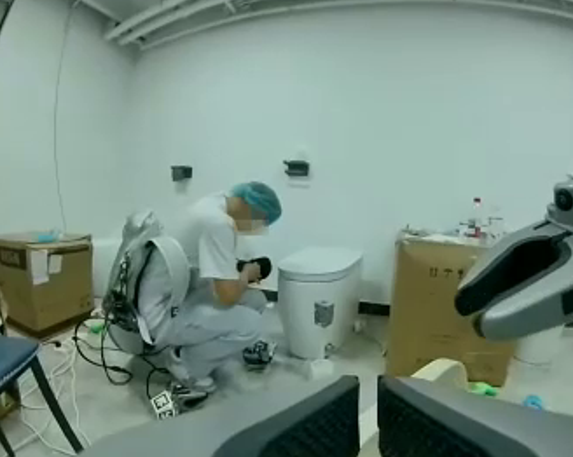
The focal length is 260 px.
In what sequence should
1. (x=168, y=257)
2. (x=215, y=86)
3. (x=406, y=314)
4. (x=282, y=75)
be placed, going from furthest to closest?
(x=215, y=86) → (x=282, y=75) → (x=406, y=314) → (x=168, y=257)

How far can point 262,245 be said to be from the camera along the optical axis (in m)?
2.293

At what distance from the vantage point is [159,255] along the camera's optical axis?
96.8 cm

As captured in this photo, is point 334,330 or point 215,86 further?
point 215,86

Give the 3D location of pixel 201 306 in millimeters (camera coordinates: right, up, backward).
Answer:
(-319, -278, -986)

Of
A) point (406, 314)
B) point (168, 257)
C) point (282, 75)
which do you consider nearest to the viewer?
point (168, 257)

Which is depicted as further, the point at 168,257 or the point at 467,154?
the point at 467,154

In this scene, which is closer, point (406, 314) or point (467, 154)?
point (406, 314)

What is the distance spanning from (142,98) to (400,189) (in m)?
2.942

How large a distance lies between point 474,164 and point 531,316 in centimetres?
193.3

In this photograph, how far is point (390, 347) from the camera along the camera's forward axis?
105.5cm

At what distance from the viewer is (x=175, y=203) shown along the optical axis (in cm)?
268.1

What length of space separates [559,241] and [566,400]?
4.326 ft

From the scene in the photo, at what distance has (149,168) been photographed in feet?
9.275

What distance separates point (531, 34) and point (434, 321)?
2406 mm

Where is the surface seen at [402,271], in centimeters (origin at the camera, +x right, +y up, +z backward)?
(47.4, -17.8, -101.9)

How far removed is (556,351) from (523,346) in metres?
0.355

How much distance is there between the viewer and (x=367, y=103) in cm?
187.5

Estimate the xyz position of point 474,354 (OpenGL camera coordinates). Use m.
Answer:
(0.779, -0.557, -0.873)

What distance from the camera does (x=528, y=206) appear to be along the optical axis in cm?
138.5

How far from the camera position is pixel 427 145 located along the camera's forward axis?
170.1 centimetres

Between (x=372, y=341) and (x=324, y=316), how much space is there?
643 millimetres

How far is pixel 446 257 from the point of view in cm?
93.5
